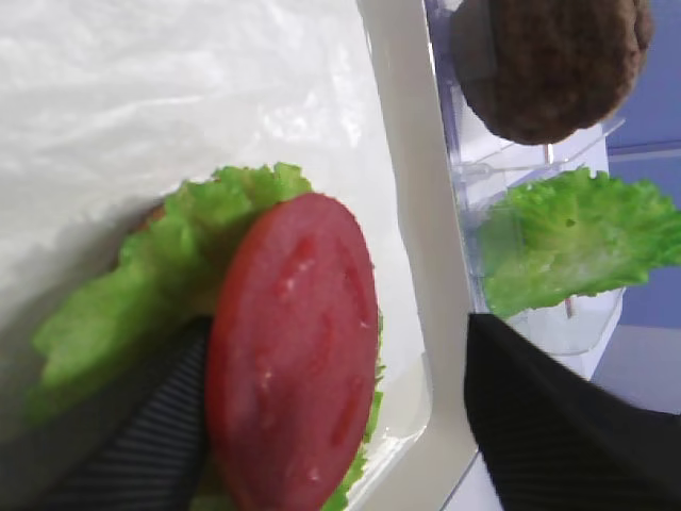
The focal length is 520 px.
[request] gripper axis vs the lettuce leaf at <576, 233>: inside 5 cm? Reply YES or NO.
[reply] NO
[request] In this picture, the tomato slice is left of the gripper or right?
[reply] left
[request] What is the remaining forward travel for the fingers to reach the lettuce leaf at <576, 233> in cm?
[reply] approx. 15.7 cm
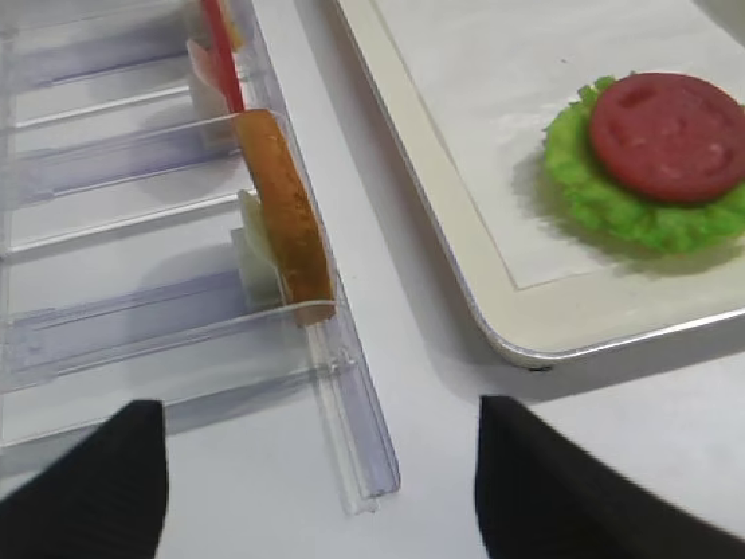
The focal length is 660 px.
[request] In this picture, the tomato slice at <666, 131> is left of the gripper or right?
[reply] right
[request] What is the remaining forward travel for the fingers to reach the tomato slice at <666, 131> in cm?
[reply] approx. 24.3 cm
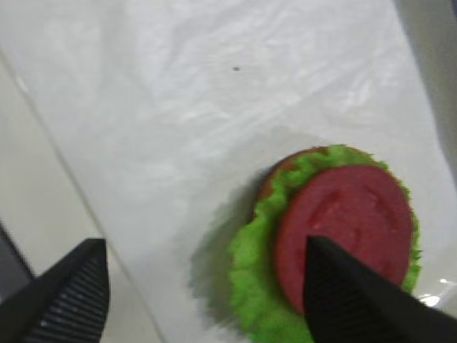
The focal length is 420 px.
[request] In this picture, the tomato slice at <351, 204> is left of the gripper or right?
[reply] right
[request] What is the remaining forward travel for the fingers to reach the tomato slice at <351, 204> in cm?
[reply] approx. 7.9 cm
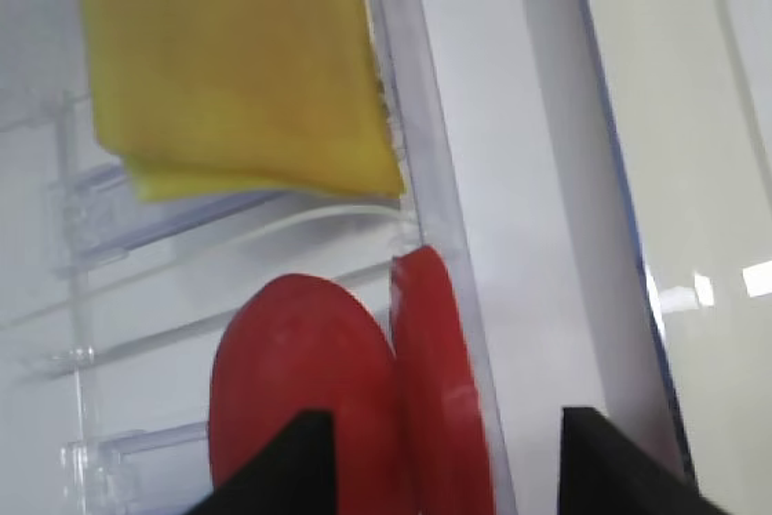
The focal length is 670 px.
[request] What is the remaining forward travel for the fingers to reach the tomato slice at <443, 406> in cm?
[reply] approx. 1.3 cm
